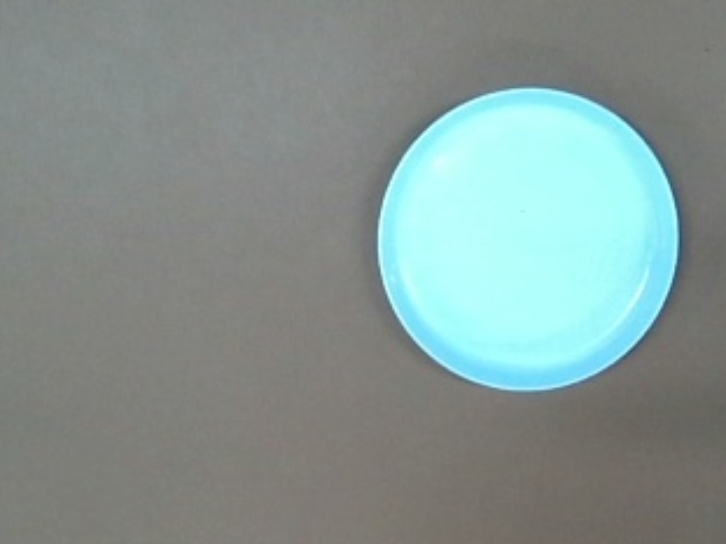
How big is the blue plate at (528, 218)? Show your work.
True size: about 18.3 cm
Edges: (528, 89), (528, 388)
Size in the image = 388 - 89 = 299 px
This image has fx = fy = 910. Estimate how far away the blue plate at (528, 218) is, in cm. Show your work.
Depth = focal length * true size / size in the image = 910 * 18.3 / 299 = 55.7 cm
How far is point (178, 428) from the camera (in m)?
0.615
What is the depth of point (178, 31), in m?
0.547
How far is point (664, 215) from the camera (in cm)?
55.4
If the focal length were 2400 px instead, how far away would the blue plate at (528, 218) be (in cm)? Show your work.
Depth = focal length * true size / size in the image = 2400 * 18.3 / 299 = 146.9 cm
